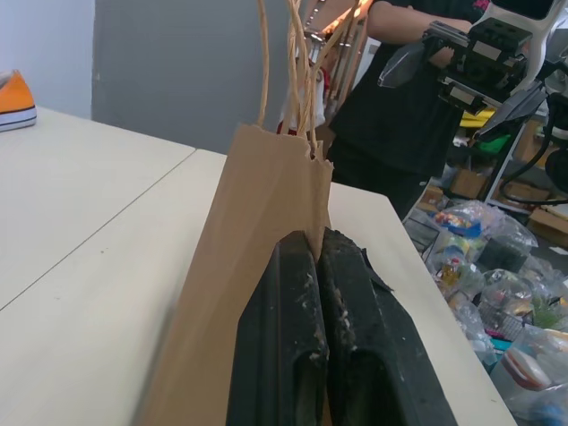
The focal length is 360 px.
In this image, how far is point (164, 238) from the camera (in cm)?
36.9

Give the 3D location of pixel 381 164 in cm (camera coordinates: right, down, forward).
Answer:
(24.9, -12.5, 90.8)

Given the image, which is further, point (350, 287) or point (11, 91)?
point (11, 91)

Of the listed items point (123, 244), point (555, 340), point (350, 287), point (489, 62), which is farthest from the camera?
point (555, 340)

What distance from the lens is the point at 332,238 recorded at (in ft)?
0.266

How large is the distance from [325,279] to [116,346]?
225 millimetres

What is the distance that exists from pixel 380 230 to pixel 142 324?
0.370 metres

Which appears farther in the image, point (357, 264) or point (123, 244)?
point (123, 244)

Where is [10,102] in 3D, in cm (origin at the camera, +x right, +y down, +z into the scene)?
(-40.2, -16.3, 51.2)

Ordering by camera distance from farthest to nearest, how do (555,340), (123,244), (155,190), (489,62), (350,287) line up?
(555,340) > (155,190) > (123,244) > (489,62) > (350,287)

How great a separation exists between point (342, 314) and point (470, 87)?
25.1cm

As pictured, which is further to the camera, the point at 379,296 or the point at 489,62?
the point at 489,62

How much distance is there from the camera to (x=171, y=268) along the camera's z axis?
0.329 m

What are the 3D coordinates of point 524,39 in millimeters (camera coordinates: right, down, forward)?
(154, -111, 224)

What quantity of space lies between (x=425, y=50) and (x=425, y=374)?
242 mm

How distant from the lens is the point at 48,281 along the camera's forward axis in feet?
0.910

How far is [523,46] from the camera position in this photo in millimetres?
228

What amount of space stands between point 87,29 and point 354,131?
663 millimetres

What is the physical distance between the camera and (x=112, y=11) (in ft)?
2.606

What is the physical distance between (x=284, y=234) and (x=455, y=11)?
98.2 centimetres

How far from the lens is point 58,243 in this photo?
318 millimetres

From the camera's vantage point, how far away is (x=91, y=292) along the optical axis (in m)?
0.280

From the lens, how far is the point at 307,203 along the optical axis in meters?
0.088
